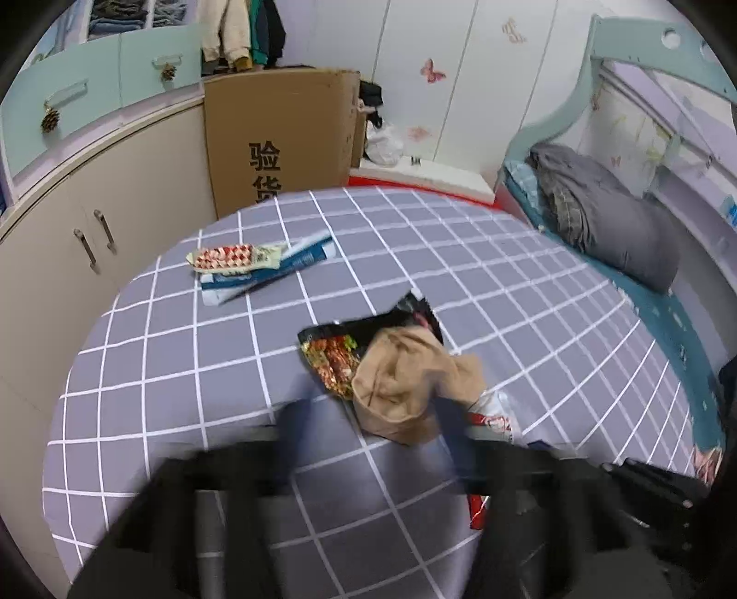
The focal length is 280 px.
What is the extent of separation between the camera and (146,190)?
53.2 cm

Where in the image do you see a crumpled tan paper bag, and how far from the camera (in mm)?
(406, 383), 116 mm

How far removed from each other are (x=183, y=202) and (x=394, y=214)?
803mm

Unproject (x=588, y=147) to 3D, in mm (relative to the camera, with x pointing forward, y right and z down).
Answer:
(1063, 1266, -928)

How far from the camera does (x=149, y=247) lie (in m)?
0.61

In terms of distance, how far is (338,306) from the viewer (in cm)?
18.2

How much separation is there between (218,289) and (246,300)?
2.1 cm

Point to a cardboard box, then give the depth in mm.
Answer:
(281, 143), 712 mm

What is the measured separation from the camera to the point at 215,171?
0.78m

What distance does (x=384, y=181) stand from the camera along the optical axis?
3.858 ft

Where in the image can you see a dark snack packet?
(336, 355)

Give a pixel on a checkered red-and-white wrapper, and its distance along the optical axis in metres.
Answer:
(226, 258), 0.176 metres

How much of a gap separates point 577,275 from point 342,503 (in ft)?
1.03

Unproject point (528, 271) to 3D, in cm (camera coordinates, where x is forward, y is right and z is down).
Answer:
(24.0, 15.3, -3.5)

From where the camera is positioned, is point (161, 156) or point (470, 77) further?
point (470, 77)

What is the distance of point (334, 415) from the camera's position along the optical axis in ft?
0.44

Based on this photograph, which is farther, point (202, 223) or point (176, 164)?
point (202, 223)

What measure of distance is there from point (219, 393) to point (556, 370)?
219mm

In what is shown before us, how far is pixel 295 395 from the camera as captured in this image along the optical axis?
5.44 inches

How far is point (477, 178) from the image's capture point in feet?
4.28

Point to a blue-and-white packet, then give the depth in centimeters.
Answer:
[277, 272], 18.2 centimeters

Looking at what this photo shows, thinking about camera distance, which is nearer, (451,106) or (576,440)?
(576,440)
